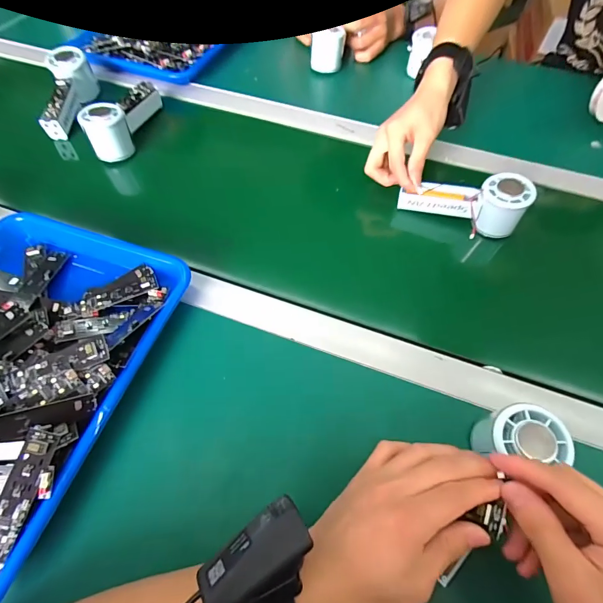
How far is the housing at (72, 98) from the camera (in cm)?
56.6
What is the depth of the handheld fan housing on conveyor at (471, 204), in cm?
46.5
